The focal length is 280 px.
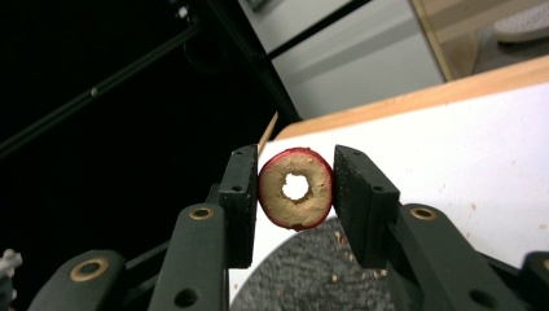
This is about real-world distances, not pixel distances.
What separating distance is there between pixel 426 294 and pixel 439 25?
1508mm

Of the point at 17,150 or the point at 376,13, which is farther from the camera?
the point at 376,13

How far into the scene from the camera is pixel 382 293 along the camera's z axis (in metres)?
0.195

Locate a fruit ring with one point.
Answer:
(295, 189)

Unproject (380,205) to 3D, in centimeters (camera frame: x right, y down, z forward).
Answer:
(2.8, 1.3, 7.4)

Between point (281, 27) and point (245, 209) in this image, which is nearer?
point (245, 209)

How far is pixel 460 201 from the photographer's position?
0.746 ft

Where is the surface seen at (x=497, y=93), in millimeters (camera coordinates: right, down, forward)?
(244, -66, 303)

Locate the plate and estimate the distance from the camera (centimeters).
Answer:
[304, 272], 25.1 centimeters

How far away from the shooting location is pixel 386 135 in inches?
14.67

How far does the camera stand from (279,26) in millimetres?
1605

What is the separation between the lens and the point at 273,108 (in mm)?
1644

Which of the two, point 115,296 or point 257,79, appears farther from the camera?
point 257,79

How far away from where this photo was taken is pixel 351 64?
155.2 centimetres

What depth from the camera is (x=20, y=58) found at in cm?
102.9

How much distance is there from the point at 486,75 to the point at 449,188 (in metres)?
0.232

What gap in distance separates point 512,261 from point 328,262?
126mm

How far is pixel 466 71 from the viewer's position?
1.500m

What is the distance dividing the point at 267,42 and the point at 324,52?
0.359m
